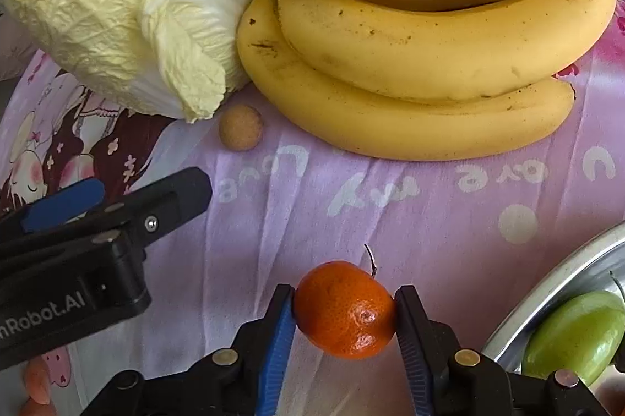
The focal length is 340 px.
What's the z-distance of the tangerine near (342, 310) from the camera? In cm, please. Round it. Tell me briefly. 10 cm.
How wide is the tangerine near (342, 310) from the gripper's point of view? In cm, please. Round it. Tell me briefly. I'd say 4 cm.
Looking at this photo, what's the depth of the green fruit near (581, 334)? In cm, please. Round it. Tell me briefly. Looks like 10 cm.
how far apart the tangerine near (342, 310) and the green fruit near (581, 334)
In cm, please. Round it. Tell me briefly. Around 10 cm, point to point.
